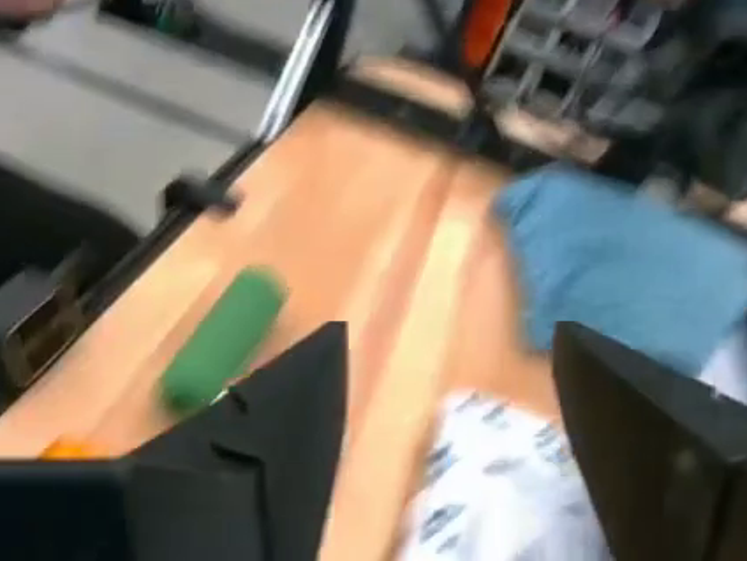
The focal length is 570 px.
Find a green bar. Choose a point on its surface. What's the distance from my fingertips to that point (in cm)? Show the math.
Where the fingertips would meet: at (449, 342), depth ≈ 10.9 cm
Green bar: at (224, 336), depth ≈ 33.9 cm
Forward = object depth - fingertip depth = 33.9 - 10.9 = 23.0 cm
Right of the fingertips ≈ -11.1 cm
Down from the fingertips ≈ 3.5 cm
Total distance = √(forward² + right² + down²) = √(23.0² + (-11.1)² + 3.5²) = 25.8 cm
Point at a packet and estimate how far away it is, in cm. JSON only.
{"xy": [506, 466], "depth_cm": 30.5}
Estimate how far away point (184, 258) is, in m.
0.42
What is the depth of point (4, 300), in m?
0.29
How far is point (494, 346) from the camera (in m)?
0.43
